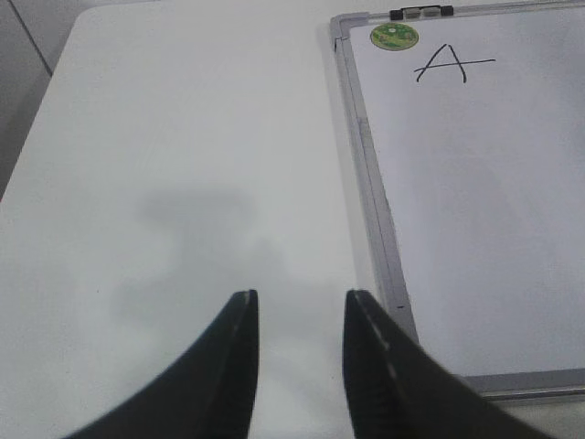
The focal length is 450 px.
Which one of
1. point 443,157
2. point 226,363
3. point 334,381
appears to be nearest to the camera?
point 226,363

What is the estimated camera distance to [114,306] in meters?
0.369

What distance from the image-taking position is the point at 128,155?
18.76 inches

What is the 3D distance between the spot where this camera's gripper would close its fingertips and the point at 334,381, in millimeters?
226

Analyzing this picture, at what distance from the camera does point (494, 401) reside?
0.308 metres

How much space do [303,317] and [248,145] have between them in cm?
20.2

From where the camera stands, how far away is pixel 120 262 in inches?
15.57

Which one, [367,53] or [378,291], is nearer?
[378,291]

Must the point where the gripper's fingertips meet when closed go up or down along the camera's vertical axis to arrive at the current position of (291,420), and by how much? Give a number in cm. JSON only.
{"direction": "down", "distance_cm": 11.2}

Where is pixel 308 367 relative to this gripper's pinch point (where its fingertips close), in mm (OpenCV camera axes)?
(9, 84, 212)

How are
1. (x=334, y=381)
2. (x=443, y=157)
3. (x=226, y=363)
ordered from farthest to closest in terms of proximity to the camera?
(x=443, y=157) > (x=334, y=381) > (x=226, y=363)

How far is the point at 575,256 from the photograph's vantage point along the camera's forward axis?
1.218ft

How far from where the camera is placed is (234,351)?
8.6cm

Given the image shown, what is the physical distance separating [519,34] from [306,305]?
1.477 feet

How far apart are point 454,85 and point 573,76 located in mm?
133

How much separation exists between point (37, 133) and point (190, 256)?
258mm

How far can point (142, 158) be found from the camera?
0.474 meters

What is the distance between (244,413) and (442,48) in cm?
55.5

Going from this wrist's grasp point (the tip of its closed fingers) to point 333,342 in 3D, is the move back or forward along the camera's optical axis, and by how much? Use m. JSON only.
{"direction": "forward", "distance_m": 0.221}

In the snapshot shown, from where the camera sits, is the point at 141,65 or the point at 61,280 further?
the point at 141,65

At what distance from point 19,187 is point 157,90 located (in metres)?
0.187

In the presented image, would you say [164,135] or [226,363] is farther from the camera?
[164,135]

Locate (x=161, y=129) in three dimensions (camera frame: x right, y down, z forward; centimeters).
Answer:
(-14.5, -8.3, 50.0)

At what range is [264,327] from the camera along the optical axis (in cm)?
35.1

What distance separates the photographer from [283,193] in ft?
1.423

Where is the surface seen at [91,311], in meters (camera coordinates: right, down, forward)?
(-0.163, 0.087, 0.368)

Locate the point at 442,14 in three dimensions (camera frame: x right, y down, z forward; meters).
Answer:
(0.199, -0.253, 0.602)
